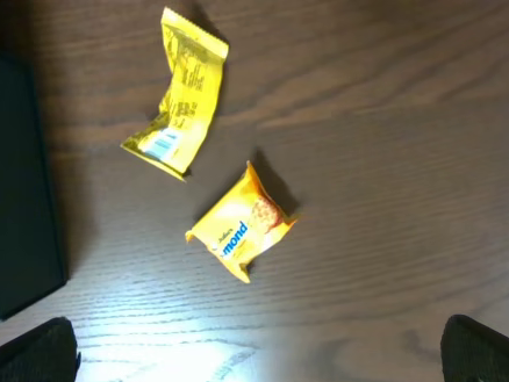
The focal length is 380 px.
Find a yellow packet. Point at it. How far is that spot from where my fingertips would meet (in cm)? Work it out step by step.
Where the fingertips would meet: pixel (252, 345), depth ~ 9.5 cm
Yellow packet: pixel (167, 144), depth ~ 26.6 cm
Forward = object depth - fingertip depth = 26.6 - 9.5 = 17.1 cm
Right of the fingertips ~ -6.0 cm
Down from the fingertips ~ -7.9 cm
Straight-line distance = sqrt(forward**2 + right**2 + down**2) = sqrt(17.1**2 + (-6.0)**2 + (-7.9)**2) = 19.8 cm
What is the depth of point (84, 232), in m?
0.309
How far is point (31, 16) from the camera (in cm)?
29.3
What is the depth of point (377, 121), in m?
0.296
